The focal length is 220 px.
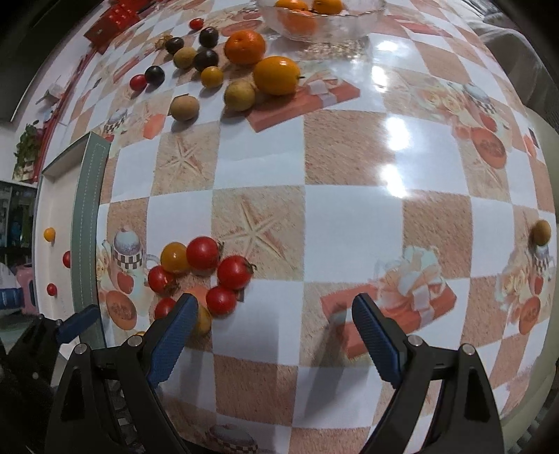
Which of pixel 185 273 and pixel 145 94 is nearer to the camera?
pixel 185 273

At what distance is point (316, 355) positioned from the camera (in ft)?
0.43

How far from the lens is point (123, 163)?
0.18m

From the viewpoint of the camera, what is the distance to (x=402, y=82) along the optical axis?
127 millimetres

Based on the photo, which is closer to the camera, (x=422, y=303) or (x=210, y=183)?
(x=422, y=303)

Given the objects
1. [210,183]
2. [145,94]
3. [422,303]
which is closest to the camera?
[422,303]

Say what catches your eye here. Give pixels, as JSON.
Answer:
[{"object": "glass bowl", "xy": [356, 24]}]

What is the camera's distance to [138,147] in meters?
0.17

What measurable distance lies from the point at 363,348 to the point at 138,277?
193 mm

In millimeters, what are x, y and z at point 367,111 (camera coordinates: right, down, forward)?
(71, -97, 133)

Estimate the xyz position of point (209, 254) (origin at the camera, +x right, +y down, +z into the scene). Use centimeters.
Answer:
(-4.1, 1.0, 13.3)

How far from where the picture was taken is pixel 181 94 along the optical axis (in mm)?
169

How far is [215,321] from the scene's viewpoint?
0.484 ft

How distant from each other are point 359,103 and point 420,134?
0.178ft

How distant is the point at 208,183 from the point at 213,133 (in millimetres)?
45

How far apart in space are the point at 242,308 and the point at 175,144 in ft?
0.49

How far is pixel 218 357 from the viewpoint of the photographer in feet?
0.48

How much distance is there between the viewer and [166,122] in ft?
0.55
